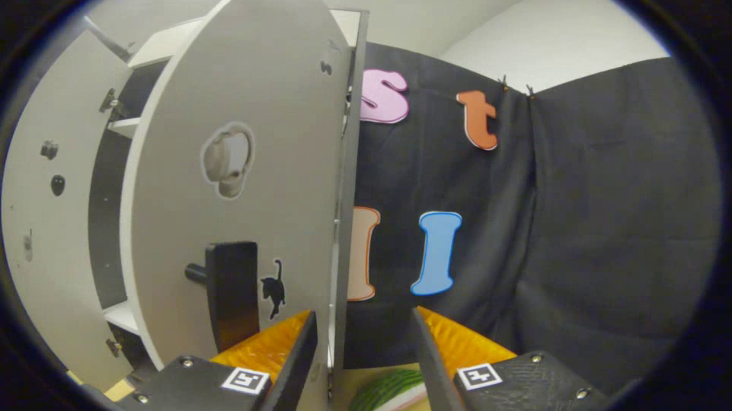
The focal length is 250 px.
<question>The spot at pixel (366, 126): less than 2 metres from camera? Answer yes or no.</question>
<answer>yes</answer>
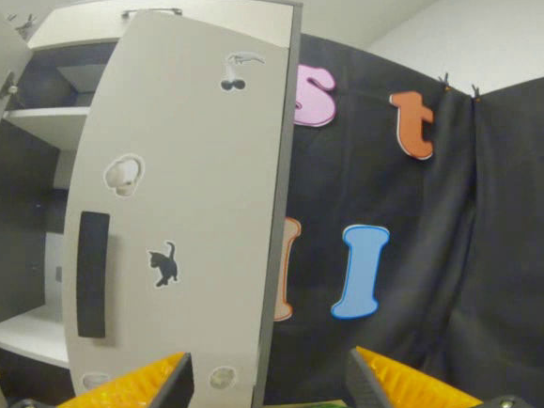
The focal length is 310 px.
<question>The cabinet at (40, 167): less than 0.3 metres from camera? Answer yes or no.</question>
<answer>no</answer>
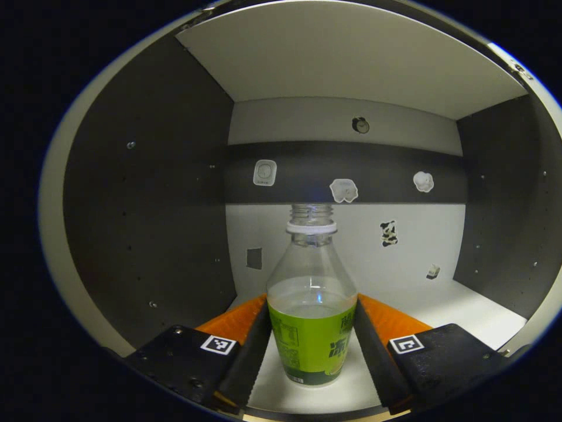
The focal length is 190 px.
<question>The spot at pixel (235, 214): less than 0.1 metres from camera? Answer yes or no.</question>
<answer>no</answer>
